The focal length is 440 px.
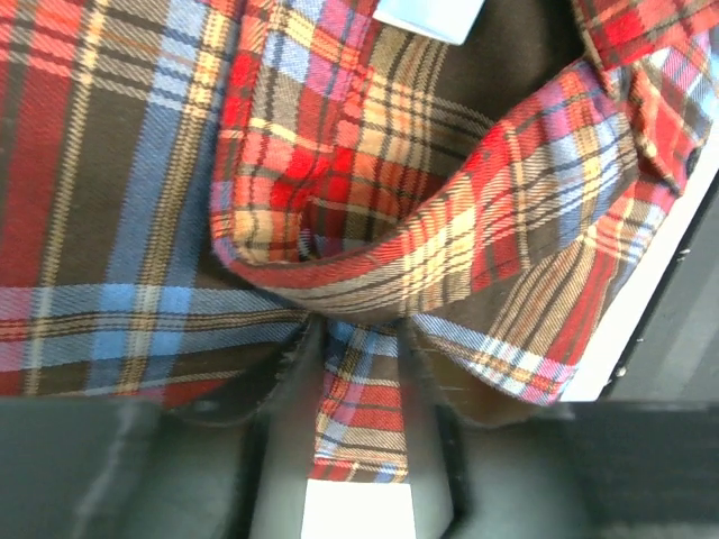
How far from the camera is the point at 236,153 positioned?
4.05 inches

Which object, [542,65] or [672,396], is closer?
[542,65]

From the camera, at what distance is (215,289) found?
0.387ft

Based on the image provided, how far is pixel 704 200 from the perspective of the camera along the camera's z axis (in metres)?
0.24

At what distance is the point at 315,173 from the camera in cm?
11.8

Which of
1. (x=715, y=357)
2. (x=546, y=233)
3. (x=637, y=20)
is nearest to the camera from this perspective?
(x=637, y=20)

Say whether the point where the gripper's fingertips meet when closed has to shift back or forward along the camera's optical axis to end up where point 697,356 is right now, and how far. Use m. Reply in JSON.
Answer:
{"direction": "forward", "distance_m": 0.131}

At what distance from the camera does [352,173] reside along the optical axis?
12.7cm

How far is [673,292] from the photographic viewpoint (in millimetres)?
252

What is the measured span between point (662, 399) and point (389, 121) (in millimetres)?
276

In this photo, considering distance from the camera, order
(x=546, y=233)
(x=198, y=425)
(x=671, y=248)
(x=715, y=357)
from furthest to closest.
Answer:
(x=715, y=357) > (x=671, y=248) > (x=546, y=233) > (x=198, y=425)

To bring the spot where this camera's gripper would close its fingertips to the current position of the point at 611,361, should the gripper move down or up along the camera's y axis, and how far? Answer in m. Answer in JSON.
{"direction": "down", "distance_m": 0.034}

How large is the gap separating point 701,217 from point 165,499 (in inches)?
11.83

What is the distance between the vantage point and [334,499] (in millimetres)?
196

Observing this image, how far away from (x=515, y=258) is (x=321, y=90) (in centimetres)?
7.6

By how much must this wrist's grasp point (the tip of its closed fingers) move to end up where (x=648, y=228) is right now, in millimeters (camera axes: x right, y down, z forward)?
(113, -35, 16)

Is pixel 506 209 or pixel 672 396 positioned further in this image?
pixel 672 396

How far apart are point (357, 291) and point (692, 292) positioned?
0.25 m

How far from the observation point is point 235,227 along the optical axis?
4.17 inches

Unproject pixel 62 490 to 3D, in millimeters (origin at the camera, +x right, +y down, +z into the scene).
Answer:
(-20, 15, 29)

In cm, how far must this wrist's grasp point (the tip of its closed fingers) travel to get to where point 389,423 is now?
4.2

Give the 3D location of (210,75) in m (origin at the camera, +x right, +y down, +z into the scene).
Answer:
(-0.036, -0.046, 0.100)

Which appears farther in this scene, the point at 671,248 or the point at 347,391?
the point at 671,248

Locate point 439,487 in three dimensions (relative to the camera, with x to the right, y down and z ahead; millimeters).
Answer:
(12, 32, 65)

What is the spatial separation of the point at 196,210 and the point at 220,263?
15 mm

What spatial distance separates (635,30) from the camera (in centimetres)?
10.5

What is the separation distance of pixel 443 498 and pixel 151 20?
0.360 ft
